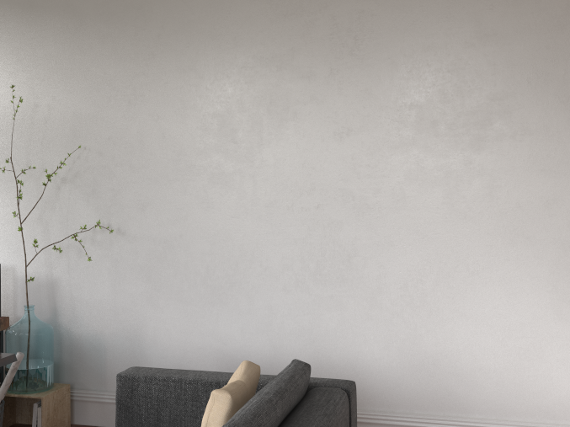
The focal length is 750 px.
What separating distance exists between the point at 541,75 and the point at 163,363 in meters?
2.99

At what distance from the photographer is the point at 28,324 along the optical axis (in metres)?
4.85

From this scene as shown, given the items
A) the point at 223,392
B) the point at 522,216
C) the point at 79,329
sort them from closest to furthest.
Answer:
1. the point at 223,392
2. the point at 522,216
3. the point at 79,329

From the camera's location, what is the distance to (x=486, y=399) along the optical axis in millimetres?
4536

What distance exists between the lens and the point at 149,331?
504cm

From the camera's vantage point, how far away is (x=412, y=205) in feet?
15.1

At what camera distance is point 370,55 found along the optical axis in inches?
183

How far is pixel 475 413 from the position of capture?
455 centimetres

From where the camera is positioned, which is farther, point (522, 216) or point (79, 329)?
point (79, 329)

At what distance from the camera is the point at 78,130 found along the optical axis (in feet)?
16.8

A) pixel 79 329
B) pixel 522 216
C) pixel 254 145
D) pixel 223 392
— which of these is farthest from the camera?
pixel 79 329

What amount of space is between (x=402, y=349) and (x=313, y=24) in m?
2.10

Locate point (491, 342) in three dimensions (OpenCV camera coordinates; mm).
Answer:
(1215, 759, 4521)

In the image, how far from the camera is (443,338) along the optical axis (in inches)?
180

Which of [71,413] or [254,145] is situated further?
[71,413]

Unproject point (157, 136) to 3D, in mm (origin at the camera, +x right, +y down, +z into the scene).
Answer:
(-865, -518, 4989)

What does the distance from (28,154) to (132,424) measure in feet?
7.48

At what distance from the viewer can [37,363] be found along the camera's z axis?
482 cm

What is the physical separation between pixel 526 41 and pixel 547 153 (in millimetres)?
666

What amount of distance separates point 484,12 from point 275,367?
2.54 m

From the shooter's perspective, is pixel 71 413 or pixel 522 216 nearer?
pixel 522 216

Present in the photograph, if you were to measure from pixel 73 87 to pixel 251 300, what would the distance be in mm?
1937

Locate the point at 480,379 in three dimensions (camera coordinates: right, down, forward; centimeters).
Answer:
(115, 98, 454)
